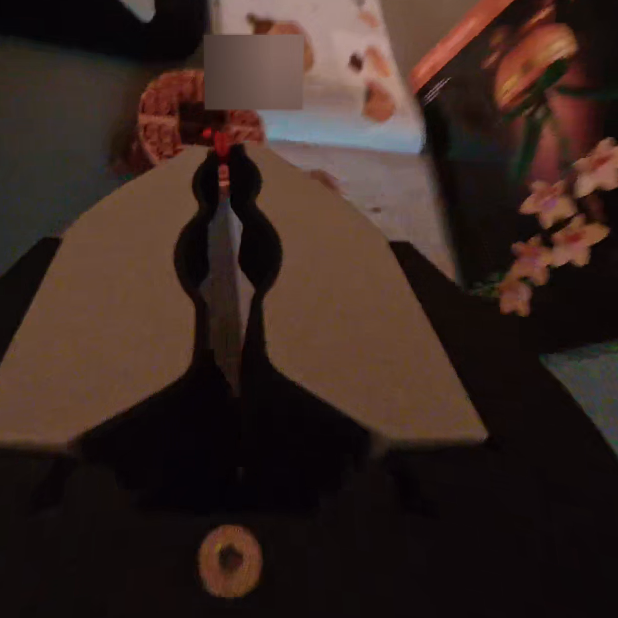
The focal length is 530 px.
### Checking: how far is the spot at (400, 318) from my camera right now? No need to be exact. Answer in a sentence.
The camera is separated from the spot at (400, 318) by 8 centimetres.

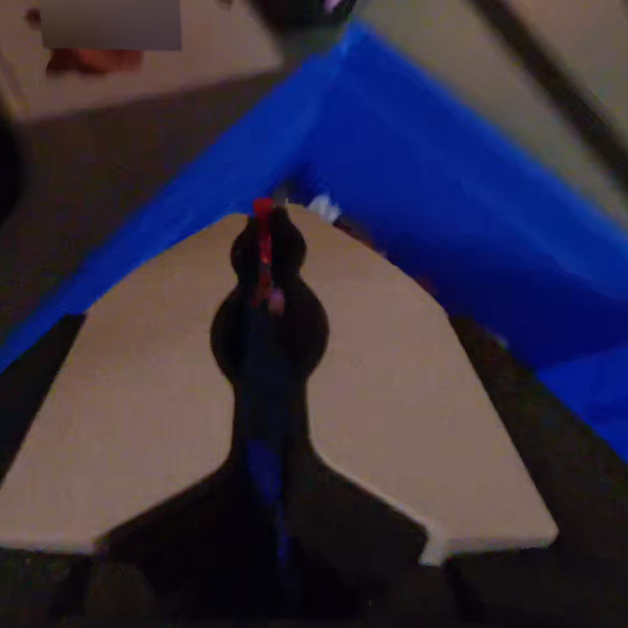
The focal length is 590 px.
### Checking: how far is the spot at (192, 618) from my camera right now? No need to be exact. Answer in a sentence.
The camera is separated from the spot at (192, 618) by 24 centimetres.

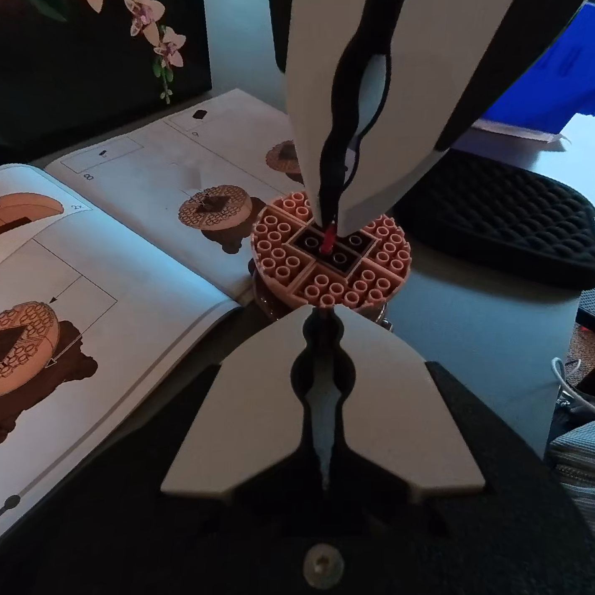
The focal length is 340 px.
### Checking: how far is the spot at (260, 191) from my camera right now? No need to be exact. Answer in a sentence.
The camera is separated from the spot at (260, 191) by 27 centimetres.

